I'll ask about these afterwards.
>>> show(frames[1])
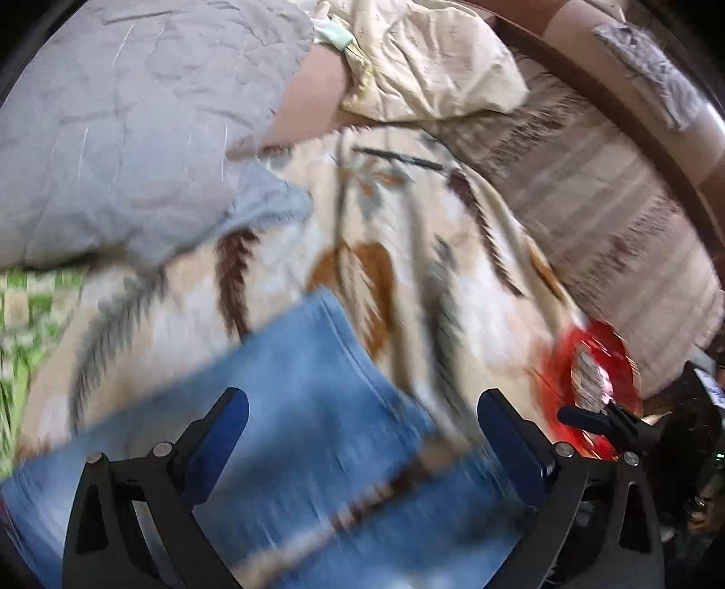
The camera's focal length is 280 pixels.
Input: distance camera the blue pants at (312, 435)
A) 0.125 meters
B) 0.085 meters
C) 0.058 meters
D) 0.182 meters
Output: D)
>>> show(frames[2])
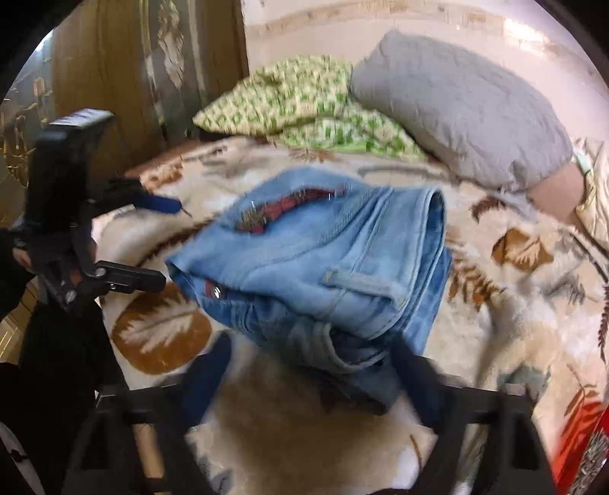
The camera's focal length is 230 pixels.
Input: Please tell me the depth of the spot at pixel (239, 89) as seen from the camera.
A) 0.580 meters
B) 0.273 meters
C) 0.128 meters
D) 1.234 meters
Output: A)
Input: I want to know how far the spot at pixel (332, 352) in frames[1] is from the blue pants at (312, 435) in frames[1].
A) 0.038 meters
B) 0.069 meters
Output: B)
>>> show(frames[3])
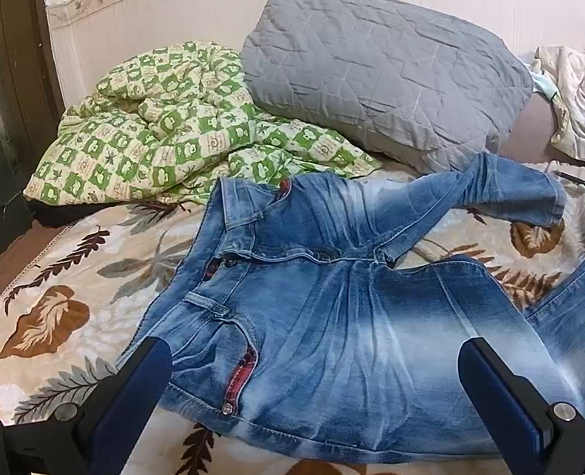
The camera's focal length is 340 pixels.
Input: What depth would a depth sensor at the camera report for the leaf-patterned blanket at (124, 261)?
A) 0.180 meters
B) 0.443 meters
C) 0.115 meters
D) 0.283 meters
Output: B)
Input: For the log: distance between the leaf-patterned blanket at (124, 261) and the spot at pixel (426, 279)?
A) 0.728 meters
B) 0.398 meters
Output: B)
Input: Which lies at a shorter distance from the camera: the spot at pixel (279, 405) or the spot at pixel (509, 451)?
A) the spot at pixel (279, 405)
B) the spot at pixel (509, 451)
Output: B)
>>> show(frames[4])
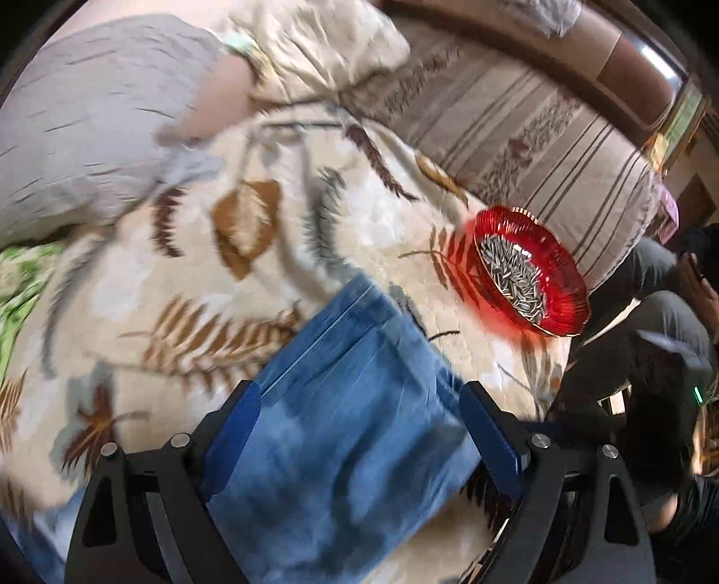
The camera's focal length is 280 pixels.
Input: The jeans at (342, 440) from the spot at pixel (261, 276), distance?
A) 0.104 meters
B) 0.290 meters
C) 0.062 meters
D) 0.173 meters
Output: D)
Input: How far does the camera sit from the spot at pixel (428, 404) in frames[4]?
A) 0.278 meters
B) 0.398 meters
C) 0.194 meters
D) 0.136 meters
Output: C)
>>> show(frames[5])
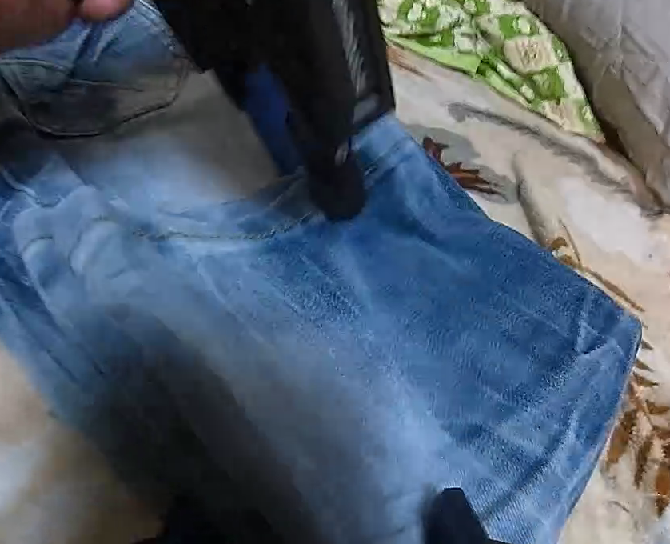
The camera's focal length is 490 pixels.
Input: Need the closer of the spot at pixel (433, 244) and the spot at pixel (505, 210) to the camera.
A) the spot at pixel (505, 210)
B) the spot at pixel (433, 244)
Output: B)
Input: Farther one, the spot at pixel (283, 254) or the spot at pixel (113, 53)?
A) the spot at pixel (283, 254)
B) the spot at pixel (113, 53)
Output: B)
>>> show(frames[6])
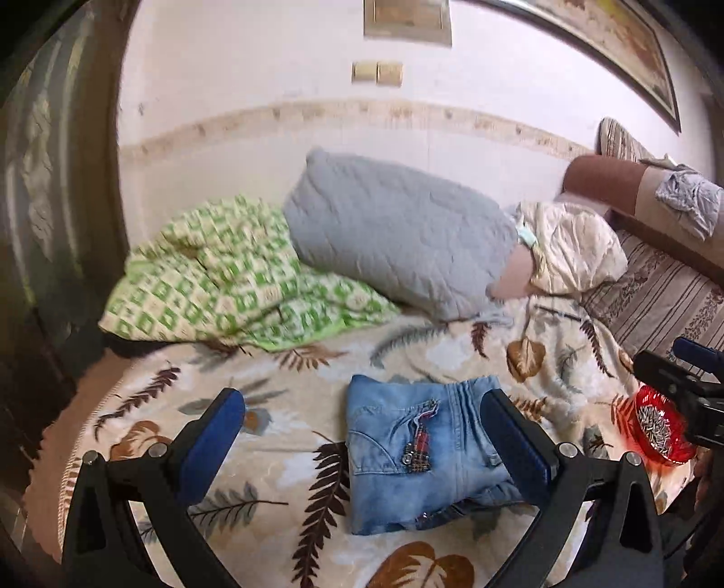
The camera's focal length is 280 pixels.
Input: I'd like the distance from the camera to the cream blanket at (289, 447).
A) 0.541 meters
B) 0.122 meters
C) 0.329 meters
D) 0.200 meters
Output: C)
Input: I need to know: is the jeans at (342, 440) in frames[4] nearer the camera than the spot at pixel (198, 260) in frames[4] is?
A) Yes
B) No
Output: A)
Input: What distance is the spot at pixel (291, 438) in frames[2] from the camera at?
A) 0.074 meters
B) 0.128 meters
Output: B)
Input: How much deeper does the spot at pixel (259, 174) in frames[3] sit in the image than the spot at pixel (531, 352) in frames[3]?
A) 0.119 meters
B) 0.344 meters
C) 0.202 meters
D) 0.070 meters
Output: B)
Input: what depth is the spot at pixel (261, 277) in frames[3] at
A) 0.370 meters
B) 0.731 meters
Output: A)
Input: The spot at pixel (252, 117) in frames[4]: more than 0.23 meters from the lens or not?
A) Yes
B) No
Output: A)
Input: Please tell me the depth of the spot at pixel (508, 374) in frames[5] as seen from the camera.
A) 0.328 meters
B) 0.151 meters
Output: B)
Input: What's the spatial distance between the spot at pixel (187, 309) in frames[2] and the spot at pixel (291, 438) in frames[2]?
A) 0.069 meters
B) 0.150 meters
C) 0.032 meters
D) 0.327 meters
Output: B)
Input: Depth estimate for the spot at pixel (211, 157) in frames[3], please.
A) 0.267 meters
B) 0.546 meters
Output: B)
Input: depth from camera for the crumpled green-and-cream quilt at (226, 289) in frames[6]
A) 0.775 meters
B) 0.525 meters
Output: B)
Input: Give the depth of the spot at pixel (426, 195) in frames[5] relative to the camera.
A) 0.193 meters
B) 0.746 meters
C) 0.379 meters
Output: A)
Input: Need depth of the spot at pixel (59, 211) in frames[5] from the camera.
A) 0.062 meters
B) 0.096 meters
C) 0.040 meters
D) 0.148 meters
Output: D)
